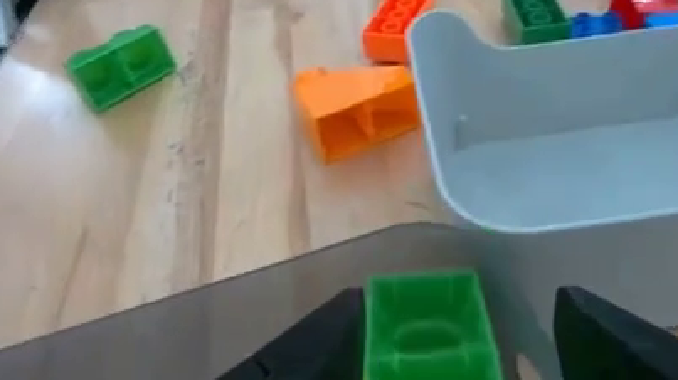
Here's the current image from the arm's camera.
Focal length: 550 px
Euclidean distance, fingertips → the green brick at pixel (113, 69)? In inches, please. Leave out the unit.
13.5
